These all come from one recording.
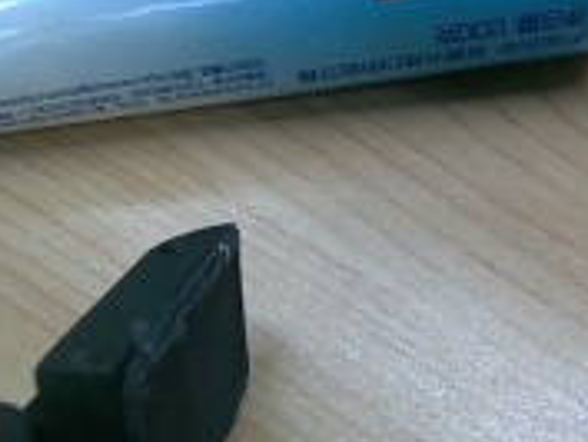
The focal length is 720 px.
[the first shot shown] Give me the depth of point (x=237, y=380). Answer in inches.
3.8 inches.

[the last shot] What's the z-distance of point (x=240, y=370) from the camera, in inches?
4.0 inches.

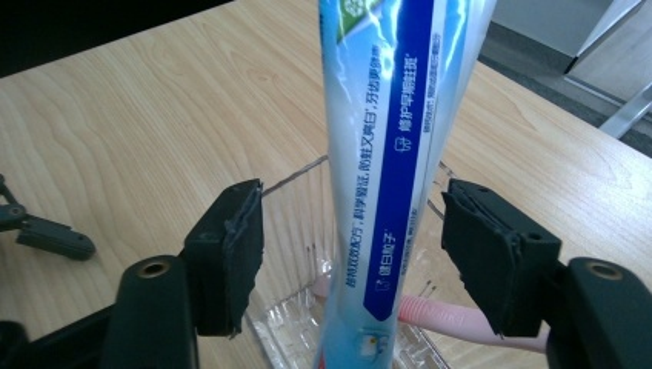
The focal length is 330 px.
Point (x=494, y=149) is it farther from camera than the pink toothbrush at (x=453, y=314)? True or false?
True.

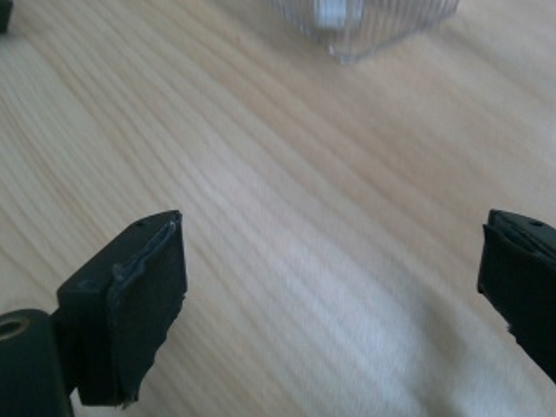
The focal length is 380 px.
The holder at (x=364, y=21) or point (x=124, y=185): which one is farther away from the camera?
The holder at (x=364, y=21).

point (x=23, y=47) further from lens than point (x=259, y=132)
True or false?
True.

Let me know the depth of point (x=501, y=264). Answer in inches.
3.3 inches.

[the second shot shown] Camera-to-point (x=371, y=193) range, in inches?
3.5 inches.

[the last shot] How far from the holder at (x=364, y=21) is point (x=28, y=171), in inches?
6.3 inches.

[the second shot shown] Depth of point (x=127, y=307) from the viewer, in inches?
2.2 inches.

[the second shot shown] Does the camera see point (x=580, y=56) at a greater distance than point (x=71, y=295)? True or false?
True.

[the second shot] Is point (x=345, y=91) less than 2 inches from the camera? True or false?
False.

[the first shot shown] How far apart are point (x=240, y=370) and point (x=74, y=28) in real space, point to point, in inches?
2.2 inches.

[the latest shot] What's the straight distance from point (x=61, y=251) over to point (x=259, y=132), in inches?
3.4 inches.

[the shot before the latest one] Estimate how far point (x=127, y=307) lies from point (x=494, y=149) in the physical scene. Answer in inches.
11.6 inches.

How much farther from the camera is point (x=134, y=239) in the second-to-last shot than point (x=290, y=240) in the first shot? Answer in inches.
4.6 inches.

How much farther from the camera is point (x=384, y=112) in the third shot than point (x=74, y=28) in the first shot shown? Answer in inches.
1.9 inches.

